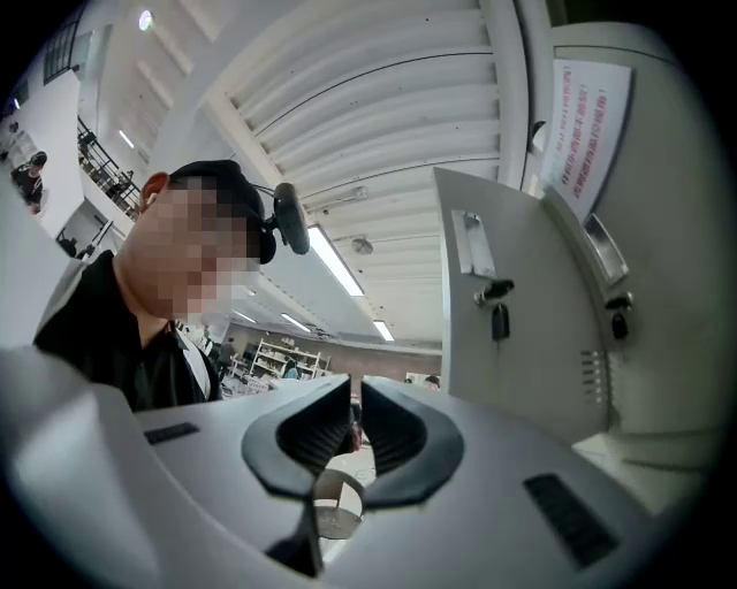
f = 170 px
How far is it from the surface at x=296, y=258 over to the surface at x=400, y=207 in metres? Approximately 1.70 meters.
what is distance of the surface at x=348, y=183 to the camera
Answer in metres. Approximately 1.37 meters.
Roughly how much farther back than the surface at x=371, y=425 is the surface at x=411, y=280 in metres? Approximately 2.32 meters.
Is distance camera to the surface at x=399, y=288 smaller than 6 meters? True or false? True.
Using depth, how far is the surface at x=399, y=288 from the surface at x=411, y=280 in metres? Approximately 0.31 meters.
Find the distance between the surface at x=348, y=183 and the surface at x=371, y=425. Answer in metres. Approximately 1.66 meters.
Tell me whether the surface at x=296, y=258 is closer to the camera than the surface at x=320, y=343. True or false? True.
Does the surface at x=400, y=207 fall at a range of less than 4 meters from the camera? True or false? True.
